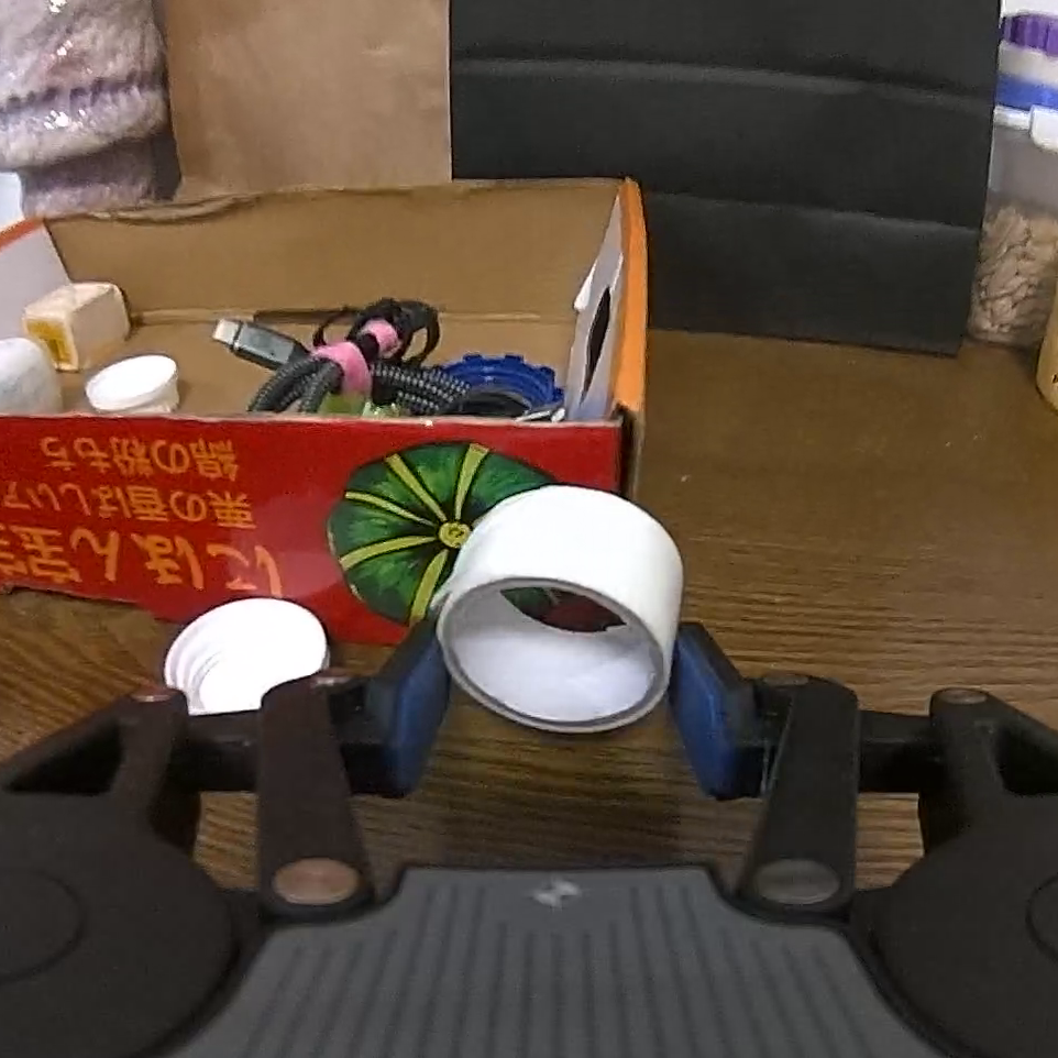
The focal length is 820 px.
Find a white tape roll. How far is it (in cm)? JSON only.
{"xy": [592, 547], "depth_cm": 13.1}
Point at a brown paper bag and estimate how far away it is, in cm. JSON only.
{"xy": [317, 19], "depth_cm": 39.2}
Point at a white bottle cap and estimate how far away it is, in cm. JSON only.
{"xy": [245, 657], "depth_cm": 18.0}
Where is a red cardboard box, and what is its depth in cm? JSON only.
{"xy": [119, 525], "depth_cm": 19.1}
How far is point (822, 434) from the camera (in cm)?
30.4
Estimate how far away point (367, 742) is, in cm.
9.4
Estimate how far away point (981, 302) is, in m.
0.371
